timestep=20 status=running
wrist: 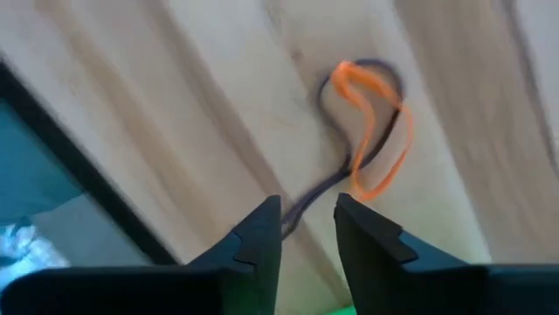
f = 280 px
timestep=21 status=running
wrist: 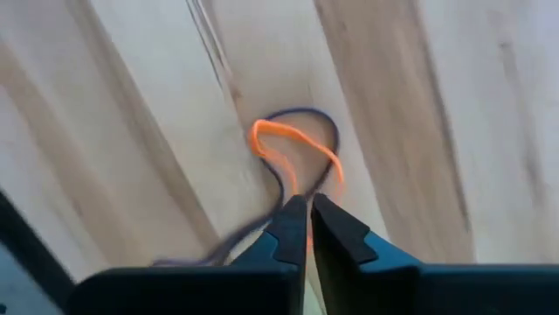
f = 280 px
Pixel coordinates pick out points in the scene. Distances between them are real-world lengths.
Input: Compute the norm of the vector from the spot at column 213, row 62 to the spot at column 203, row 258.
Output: 107 millimetres
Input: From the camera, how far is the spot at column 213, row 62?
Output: 127 millimetres
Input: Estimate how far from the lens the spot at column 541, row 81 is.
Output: 130 millimetres
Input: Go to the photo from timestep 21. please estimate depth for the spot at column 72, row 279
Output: 167 millimetres
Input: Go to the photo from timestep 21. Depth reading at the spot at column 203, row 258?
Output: 162 millimetres
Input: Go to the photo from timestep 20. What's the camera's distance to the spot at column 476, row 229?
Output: 161 millimetres
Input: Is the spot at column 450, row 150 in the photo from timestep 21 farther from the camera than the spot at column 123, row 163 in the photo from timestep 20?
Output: nope
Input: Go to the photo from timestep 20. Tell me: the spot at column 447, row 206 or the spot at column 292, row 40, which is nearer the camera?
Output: the spot at column 292, row 40
